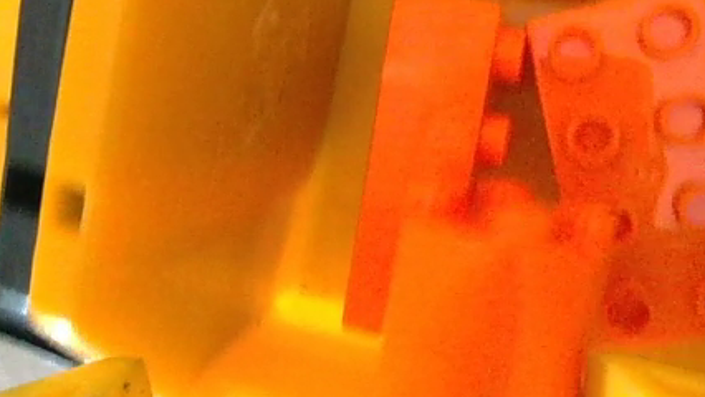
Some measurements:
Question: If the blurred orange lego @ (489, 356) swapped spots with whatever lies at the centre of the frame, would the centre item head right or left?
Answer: right

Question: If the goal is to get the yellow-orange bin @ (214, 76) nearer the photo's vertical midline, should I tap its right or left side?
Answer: left

